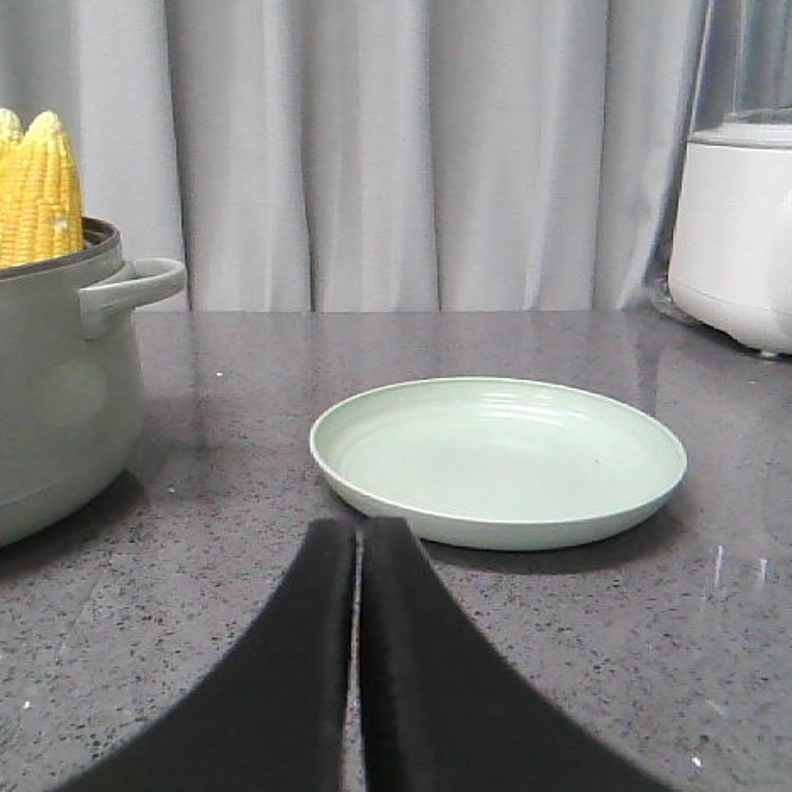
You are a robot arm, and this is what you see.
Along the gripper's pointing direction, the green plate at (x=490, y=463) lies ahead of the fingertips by 32.2 cm.
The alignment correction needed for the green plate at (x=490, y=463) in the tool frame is 7.6 cm to the right and 14.7 cm down.
